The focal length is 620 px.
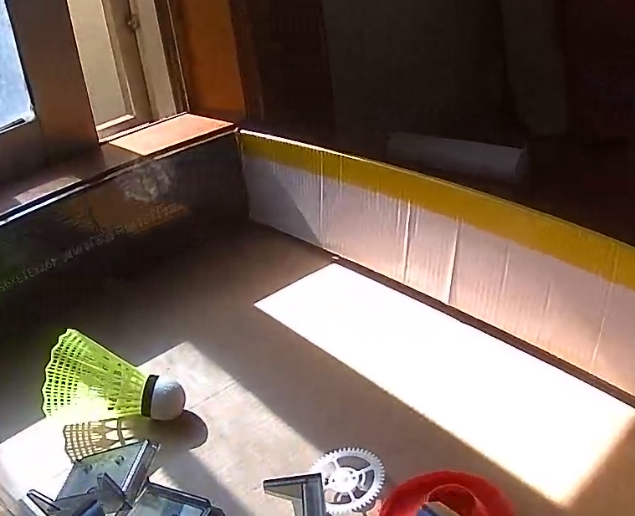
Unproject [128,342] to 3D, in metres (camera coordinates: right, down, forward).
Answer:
(-0.140, 0.061, 0.445)

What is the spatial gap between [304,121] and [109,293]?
0.263 metres

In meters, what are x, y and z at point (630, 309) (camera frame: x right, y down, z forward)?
(0.181, 0.024, 0.328)

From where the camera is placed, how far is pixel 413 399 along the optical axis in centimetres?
36.6

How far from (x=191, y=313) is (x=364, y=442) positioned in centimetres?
19.3

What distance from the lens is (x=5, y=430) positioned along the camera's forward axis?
366 mm

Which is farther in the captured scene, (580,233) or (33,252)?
(33,252)

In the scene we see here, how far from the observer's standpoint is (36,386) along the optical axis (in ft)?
1.334

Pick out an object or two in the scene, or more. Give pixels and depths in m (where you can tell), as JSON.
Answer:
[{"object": "red round dish", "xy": [448, 497]}, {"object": "white gear", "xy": [351, 480], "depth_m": 0.306}, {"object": "shallow cardboard box", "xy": [565, 246], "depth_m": 0.352}]

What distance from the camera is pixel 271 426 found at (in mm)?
355

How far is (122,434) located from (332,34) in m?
0.452

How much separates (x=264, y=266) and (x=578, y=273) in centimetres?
26.7

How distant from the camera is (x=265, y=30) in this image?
0.568 m

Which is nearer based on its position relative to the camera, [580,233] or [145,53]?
[580,233]

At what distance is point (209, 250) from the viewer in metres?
0.560

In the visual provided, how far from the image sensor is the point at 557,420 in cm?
33.6

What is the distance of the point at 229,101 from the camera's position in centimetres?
60.6

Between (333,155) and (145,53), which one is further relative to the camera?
(145,53)
